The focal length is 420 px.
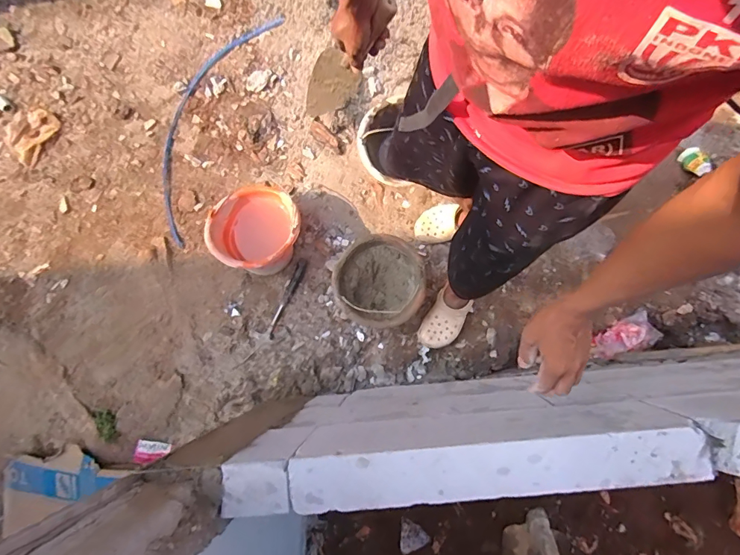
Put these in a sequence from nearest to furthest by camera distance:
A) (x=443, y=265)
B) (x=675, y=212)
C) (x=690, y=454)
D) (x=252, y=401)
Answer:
1. (x=675, y=212)
2. (x=690, y=454)
3. (x=252, y=401)
4. (x=443, y=265)

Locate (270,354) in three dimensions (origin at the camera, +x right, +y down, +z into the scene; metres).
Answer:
(-0.277, 0.220, 1.212)

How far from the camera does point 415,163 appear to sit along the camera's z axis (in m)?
0.820

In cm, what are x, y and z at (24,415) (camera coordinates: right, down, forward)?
(-93.7, 37.7, 122.9)

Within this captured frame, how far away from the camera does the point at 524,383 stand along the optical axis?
3.210 ft

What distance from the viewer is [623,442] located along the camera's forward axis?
559mm

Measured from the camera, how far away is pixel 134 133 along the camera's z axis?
1.375 meters

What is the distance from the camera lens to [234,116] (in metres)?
1.380

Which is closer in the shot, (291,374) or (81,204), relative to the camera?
(291,374)

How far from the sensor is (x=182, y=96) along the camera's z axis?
138.8 cm

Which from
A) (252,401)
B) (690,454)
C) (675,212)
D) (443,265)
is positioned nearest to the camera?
(675,212)

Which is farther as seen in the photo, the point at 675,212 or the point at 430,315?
the point at 430,315

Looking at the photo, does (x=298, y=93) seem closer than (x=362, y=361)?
No

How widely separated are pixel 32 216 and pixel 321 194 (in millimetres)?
866

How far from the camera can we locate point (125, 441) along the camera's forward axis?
44.95 inches

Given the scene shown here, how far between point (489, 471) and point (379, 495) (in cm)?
15.8

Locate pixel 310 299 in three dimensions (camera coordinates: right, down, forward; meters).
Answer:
(-0.172, 0.067, 1.270)

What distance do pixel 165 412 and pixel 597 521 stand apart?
1.201 meters

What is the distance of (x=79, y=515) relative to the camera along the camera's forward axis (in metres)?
0.520

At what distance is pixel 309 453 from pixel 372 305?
0.594m

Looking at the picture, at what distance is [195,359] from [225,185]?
53.9 centimetres

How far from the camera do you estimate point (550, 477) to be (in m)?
0.557

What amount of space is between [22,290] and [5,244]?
161 millimetres
